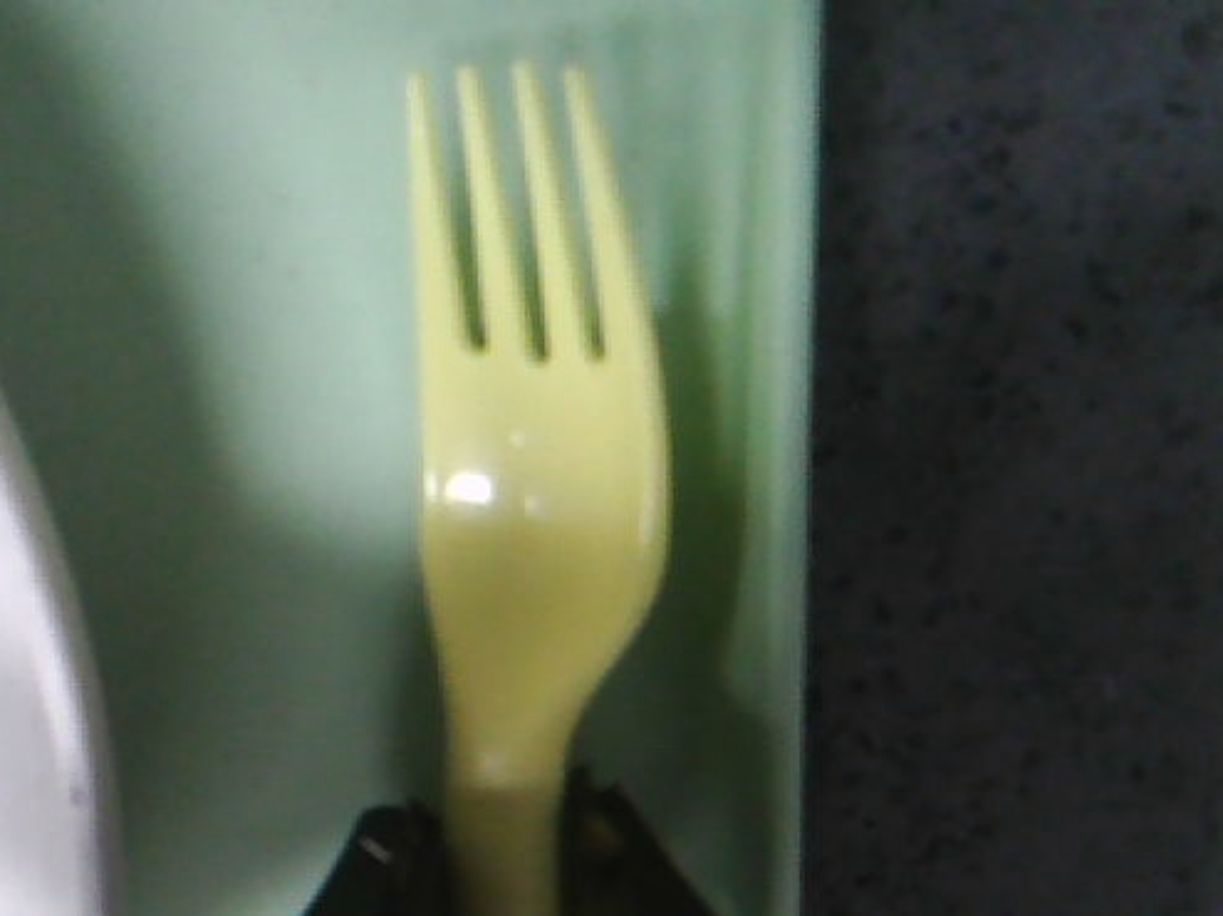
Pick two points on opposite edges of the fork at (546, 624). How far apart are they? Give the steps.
Real size ~ 1.8 cm
Endpoints: (432, 624), (639, 625)
Size in the image = sqrt((639 - 432)**2 + (625 - 624)**2) = 207 px
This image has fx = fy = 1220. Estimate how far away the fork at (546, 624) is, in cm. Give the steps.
Distance from the camera = focal length * real size / size in the image = 1220 * 1.8 / 207 = 10.6 cm
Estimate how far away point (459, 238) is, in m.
0.106
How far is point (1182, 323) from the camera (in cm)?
11.1
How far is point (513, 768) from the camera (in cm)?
10.4
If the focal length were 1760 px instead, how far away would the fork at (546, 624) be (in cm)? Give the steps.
Distance from the camera = focal length * real size / size in the image = 1760 * 1.8 / 207 = 15.3 cm
